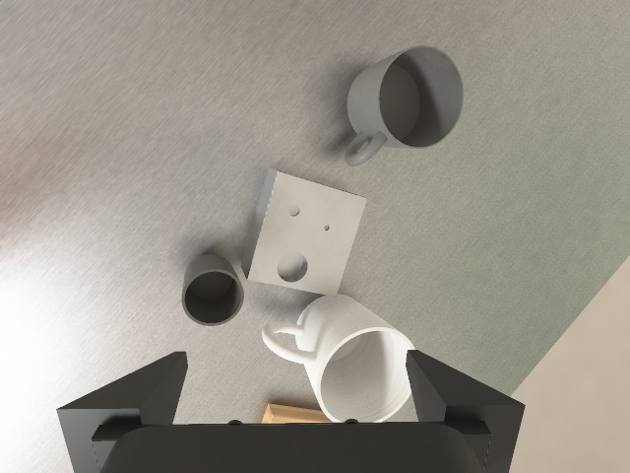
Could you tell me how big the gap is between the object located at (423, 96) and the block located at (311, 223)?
2.2 cm
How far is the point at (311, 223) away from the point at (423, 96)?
16.2 cm
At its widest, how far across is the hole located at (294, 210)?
1.0 cm
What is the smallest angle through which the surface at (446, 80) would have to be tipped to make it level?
90 deg
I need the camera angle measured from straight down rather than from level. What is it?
22 deg
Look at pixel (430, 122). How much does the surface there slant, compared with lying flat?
88 deg
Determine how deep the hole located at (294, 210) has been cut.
0.4 cm
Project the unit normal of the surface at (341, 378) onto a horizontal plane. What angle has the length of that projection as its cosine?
5 deg
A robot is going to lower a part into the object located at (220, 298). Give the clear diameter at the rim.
4.3 cm
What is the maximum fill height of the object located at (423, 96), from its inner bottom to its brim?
6.0 cm
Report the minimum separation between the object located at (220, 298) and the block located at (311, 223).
0.5 cm
